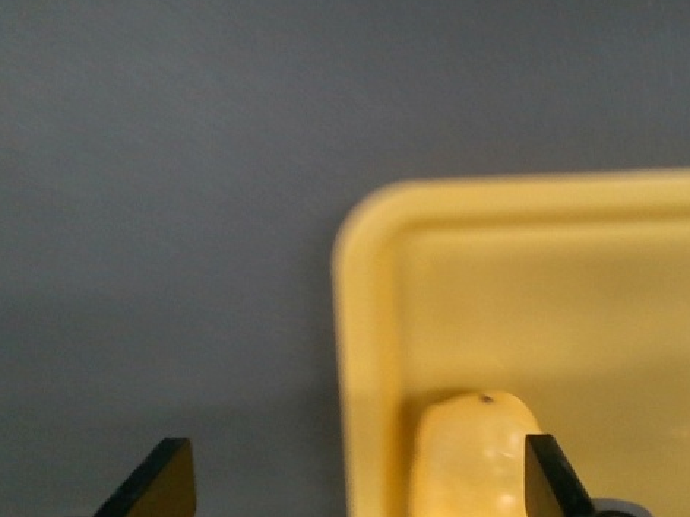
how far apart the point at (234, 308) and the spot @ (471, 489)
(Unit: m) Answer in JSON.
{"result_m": 0.136}
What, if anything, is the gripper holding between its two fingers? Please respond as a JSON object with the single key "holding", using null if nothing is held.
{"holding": null}
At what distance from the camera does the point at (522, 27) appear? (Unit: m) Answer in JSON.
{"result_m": 0.247}
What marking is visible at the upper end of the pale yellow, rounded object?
A small dark spot
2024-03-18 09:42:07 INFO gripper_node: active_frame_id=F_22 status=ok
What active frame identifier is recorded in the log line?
F_22
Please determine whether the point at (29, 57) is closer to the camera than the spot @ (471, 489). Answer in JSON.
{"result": false}
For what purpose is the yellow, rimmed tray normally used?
It is normally used to hold or carry items.
